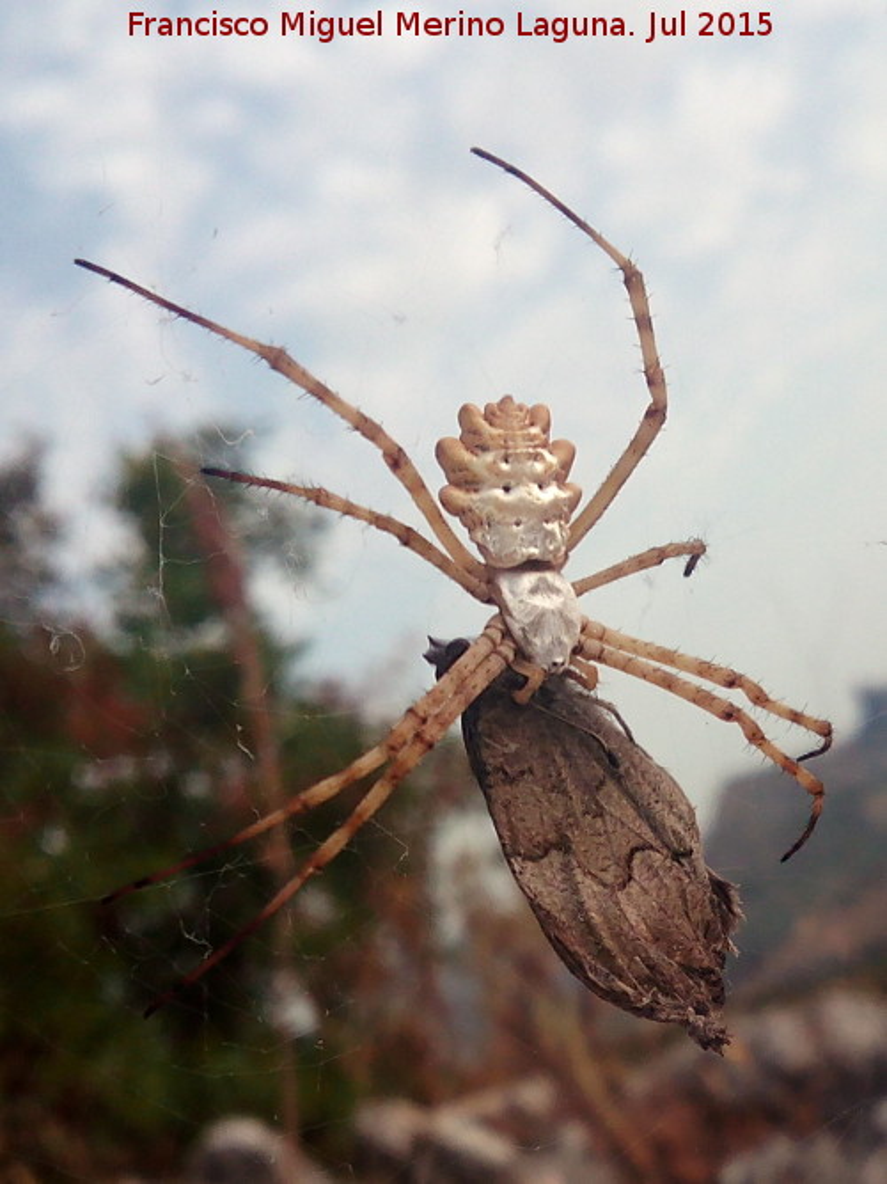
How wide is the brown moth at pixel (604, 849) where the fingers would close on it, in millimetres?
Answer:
14mm
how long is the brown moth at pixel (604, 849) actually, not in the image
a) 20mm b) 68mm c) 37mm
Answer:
c) 37mm
